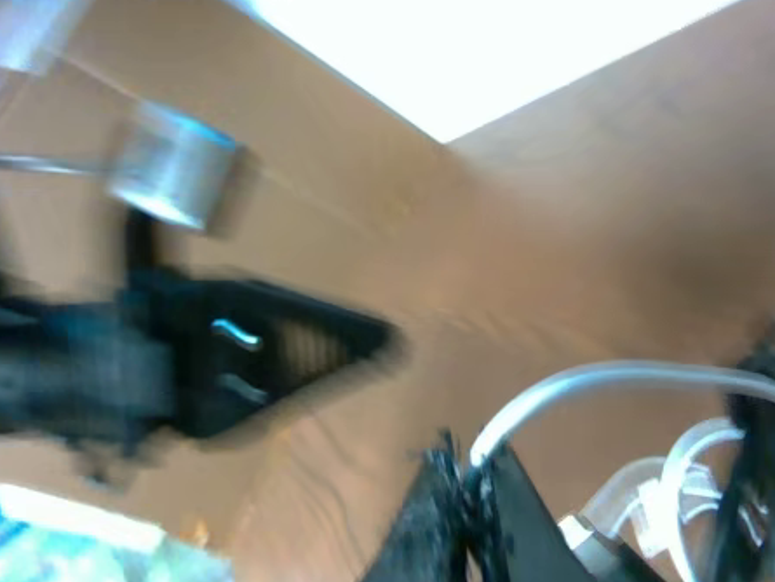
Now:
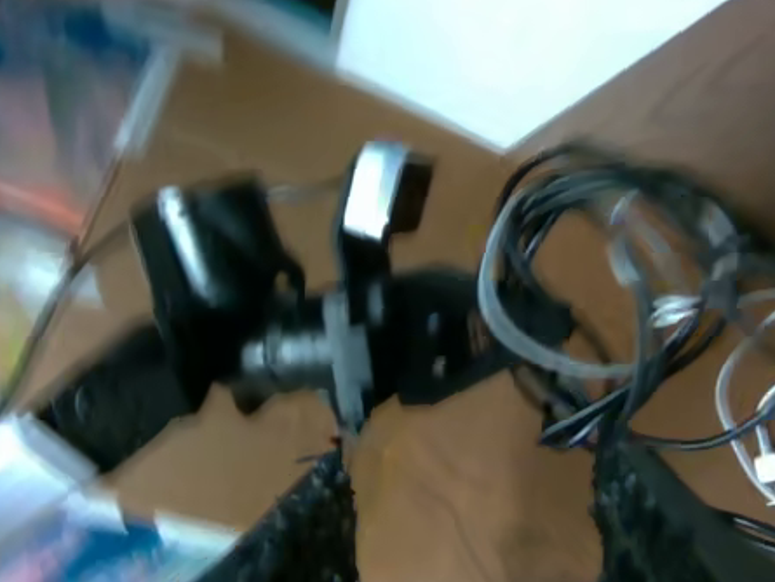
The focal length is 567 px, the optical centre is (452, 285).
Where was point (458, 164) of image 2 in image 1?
[386, 145]
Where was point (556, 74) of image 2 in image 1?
[503, 69]
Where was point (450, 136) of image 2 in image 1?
[387, 117]
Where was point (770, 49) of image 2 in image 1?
[715, 76]
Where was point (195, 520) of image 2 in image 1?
[53, 498]
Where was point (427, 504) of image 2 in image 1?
[314, 494]
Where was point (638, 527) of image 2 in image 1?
on the gripper
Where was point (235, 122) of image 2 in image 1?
[154, 61]
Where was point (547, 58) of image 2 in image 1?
[497, 51]
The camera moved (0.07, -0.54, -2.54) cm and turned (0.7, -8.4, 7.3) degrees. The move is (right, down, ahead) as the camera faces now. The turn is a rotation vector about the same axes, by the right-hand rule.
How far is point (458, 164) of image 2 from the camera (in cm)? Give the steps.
In image 1: (386, 145)
Lens distortion: small
With the camera's turn undone = (386, 145) rotated by (-0.7, 8.4, -7.3) degrees = (453, 158)
Parallax in y = 158 - 164 = -6 px, too small to triangulate
Depth by eye ≈ 106.1 cm
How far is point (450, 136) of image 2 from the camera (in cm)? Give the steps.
In image 1: (387, 117)
Lens distortion: small
With the camera's turn undone = (387, 117) rotated by (-0.7, 8.4, -7.3) degrees = (450, 130)
Parallax in y = 130 - 136 = -6 px, too small to triangulate
Depth by eye ≈ 105.6 cm
